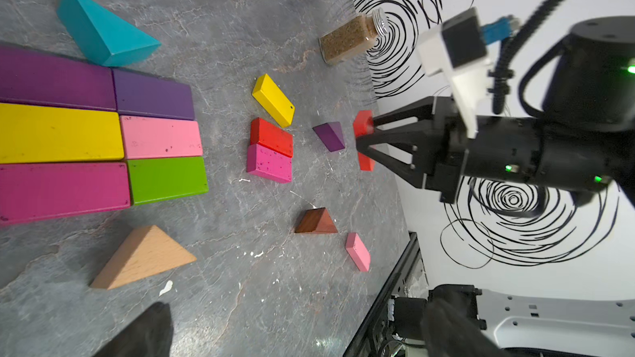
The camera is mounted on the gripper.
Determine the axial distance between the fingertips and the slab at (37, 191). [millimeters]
59 millimeters or so.
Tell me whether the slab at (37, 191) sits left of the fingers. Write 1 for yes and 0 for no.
1
